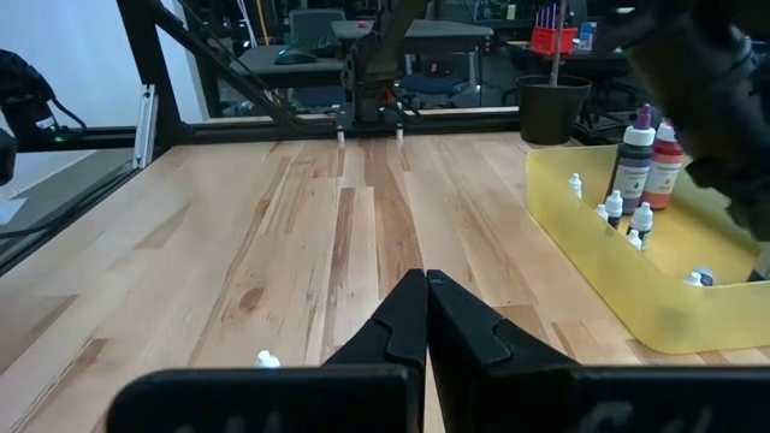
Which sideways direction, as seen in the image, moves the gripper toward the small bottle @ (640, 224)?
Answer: Right.
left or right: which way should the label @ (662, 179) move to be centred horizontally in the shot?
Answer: Left.
